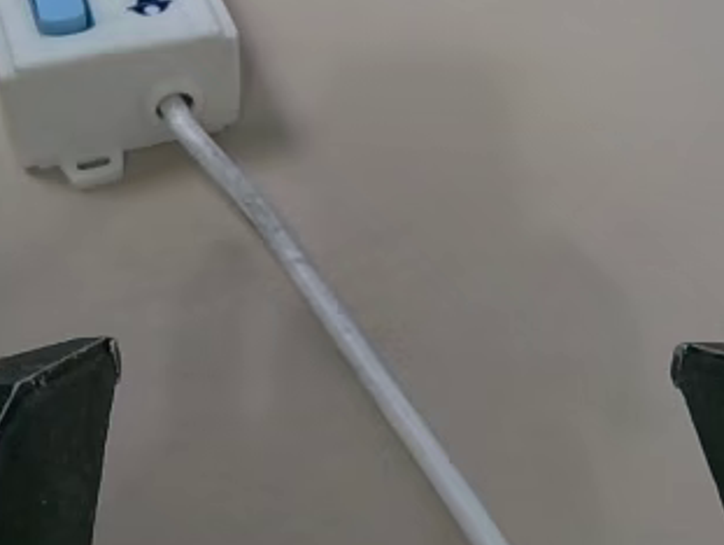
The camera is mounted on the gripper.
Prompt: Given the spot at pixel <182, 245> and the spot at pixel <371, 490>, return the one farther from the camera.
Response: spot at pixel <182, 245>

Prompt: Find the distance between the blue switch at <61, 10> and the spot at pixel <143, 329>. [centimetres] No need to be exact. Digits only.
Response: 8

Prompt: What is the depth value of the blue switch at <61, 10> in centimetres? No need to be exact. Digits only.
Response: 21

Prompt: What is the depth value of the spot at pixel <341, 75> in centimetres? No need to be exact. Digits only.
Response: 28

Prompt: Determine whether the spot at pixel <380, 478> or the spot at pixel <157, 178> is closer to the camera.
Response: spot at pixel <380, 478>

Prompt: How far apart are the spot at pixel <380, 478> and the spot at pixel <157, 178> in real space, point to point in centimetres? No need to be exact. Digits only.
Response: 10

